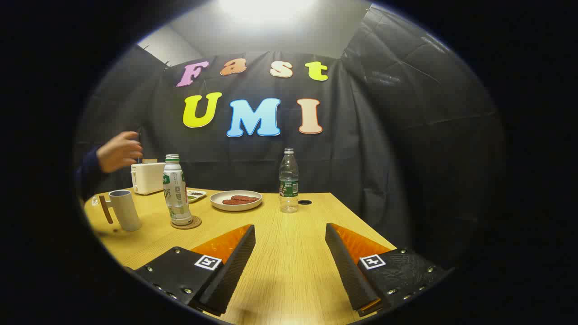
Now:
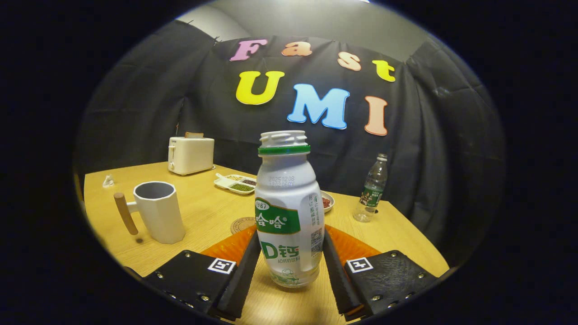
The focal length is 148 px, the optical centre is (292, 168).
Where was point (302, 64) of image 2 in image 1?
[238, 81]
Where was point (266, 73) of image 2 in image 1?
[206, 95]
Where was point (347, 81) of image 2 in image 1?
[279, 89]
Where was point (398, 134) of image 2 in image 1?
[334, 129]
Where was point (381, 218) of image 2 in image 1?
[311, 207]
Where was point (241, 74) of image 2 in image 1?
[186, 99]
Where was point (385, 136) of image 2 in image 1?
[321, 132]
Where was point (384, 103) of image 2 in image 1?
[316, 102]
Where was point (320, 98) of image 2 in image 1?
[254, 110]
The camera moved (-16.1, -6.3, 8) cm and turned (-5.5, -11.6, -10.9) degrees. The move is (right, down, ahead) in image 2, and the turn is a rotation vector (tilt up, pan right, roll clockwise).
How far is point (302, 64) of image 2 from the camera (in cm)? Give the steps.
In image 1: (238, 81)
Lens distortion: too large to triangulate
Depth ≈ 81.0 cm
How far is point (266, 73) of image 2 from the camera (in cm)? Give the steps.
In image 1: (206, 95)
Lens distortion: too large to triangulate
Depth ≈ 86.6 cm
